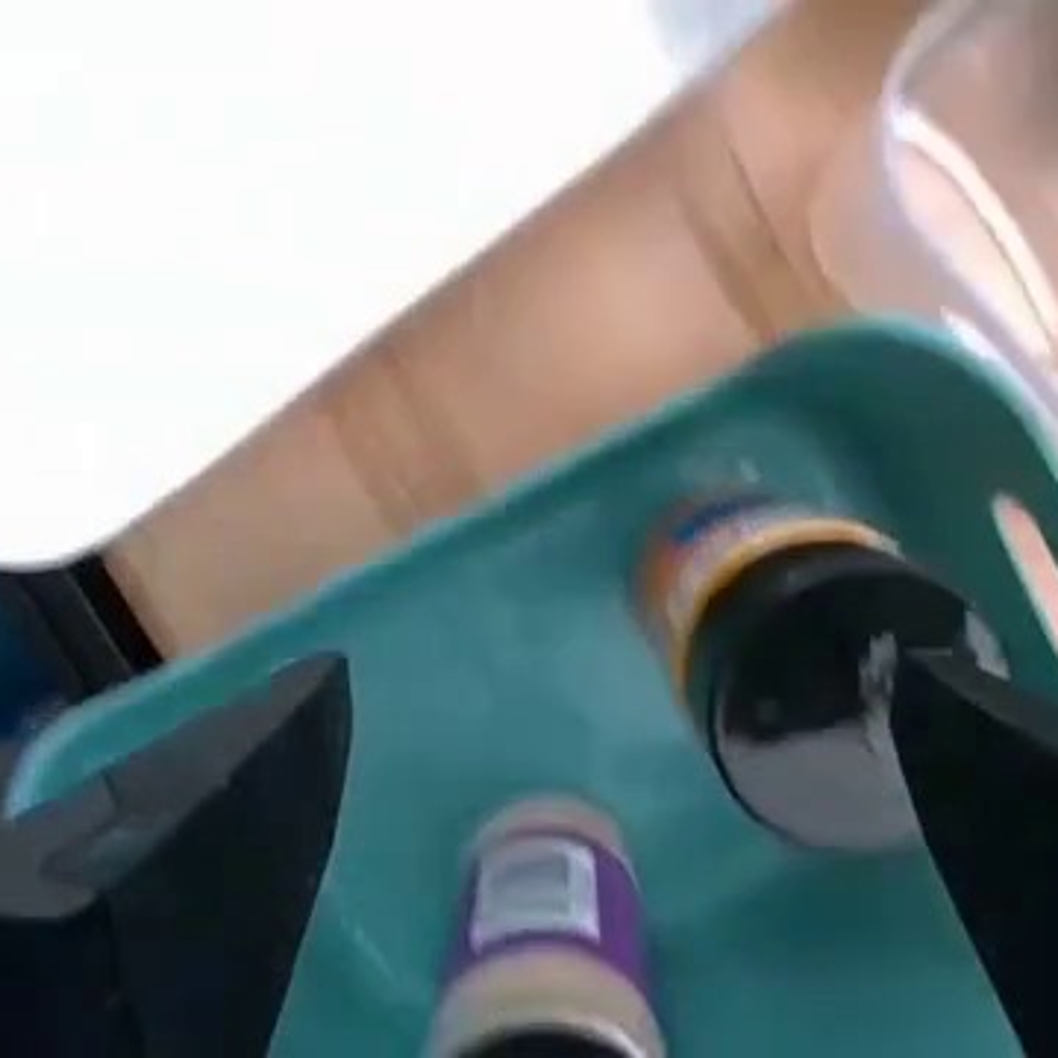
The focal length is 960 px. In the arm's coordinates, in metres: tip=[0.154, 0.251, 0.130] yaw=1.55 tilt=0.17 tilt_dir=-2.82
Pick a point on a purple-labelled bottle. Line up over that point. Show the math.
Purple-labelled bottle: pixel (553, 918)
Going straight down, the gripper lands at: (616, 494)
Offset right in the image ≈ -0.012 m
Offset up in the image ≈ -0.077 m
Image right, in the arm's axes = (cos(yaw), sin(yaw)) = (cos(1.55), sin(1.55)) = (0.021, 1.000)
Image up, in the arm's axes = (-sin(yaw), cos(yaw)) = (-1.000, 0.021)
Move = offset right × image right + offset up × image up = -0.012 × (0.021, 1.000) + (-0.077) × (-1.000, 0.021) = (0.077, -0.014) m
Goal = tip + move = (0.154, 0.251) + (0.077, -0.014) = (0.231, 0.237) m
Length of the move = √(0.077² + (-0.014)²) = 0.078 m
Lined up to begin with (within 0.02 m)? 0.078 ≥ 0.02, so no
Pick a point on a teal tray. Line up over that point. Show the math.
Teal tray: pixel (492, 677)
Going straight down, the gripper lands at: (616, 494)
Offset right in the image ≈ -0.031 m
Offset up in the image ≈ -0.049 m
Image right, in the arm's axes = (cos(yaw), sin(yaw)) = (cos(1.55), sin(1.55)) = (0.021, 1.000)
Image up, in the arm's axes = (-sin(yaw), cos(yaw)) = (-1.000, 0.021)
Move = offset right × image right + offset up × image up = -0.031 × (0.021, 1.000) + (-0.049) × (-1.000, 0.021) = (0.048, -0.032) m
Goal = tip + move = (0.154, 0.251) + (0.048, -0.032) = (0.202, 0.219) m
Length of the move = √(0.048² + (-0.032)²) = 0.058 m
Lined up to begin with (within 0.02 m)? 0.058 ≥ 0.02, so no
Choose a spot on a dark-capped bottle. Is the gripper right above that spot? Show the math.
Dark-capped bottle: pixel (806, 674)
Going straight down, the gripper lands at: (616, 494)
Offset right in the image ≈ 0.027 m
Offset up in the image ≈ -0.009 m
Image right, in the arm's axes = (cos(yaw), sin(yaw)) = (cos(1.55), sin(1.55)) = (0.021, 1.000)
Image up, in the arm's axes = (-sin(yaw), cos(yaw)) = (-1.000, 0.021)
Move = offset right × image right + offset up × image up = 0.027 × (0.021, 1.000) + (-0.009) × (-1.000, 0.021) = (0.010, 0.027) m
Goal = tip + move = (0.154, 0.251) + (0.010, 0.027) = (0.164, 0.278) m
Length of the move = √(0.010² + 0.027²) = 0.029 m
Lined up (within 0.02 m)? 0.029 ≥ 0.02, so no
